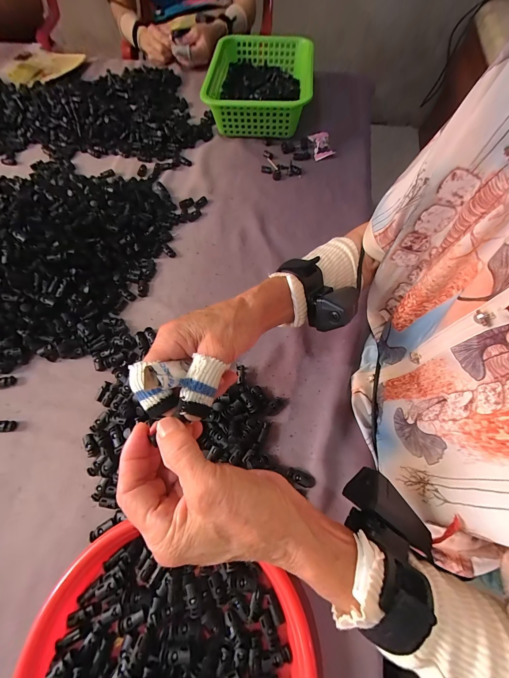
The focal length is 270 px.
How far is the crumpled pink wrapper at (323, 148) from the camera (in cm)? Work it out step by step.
Edges: (317, 132), (325, 159)
True size ≈ 5.8 cm
Apparent size = √((325 - 317)² + (159 - 132)²) = 28 px
Distance = focal length · true size / apparent size = 270 · 5.8 / 28 = 55.9 cm
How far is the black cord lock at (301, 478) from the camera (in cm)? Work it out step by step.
Edges: (286, 473), (315, 483)
True size ≈ 3.6 cm
Apparent size = √((315 - 286)² + (483 - 473)²) = 31 px
Distance = focal length · true size / apparent size = 270 · 3.6 / 31 = 31.4 cm
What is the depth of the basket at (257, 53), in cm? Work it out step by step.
Edges: (200, 88), (313, 88)
True size ≈ 25.5 cm
Apparent size = 313 - 200 = 113 px
Distance = focal length · true size / apparent size = 270 · 25.5 / 113 = 60.9 cm
